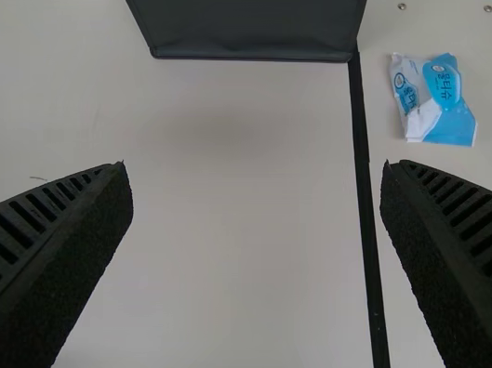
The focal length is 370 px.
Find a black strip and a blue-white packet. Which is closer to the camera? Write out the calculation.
Black strip: at (379, 348), depth ≈ 38.1 cm
Blue-white packet: at (435, 115), depth ≈ 45.1 cm
Compare the depths: 38.1 < 45.1
Closer to the camera: black strip
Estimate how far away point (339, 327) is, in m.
0.390
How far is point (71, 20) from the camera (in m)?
0.570
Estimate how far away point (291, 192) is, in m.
0.454
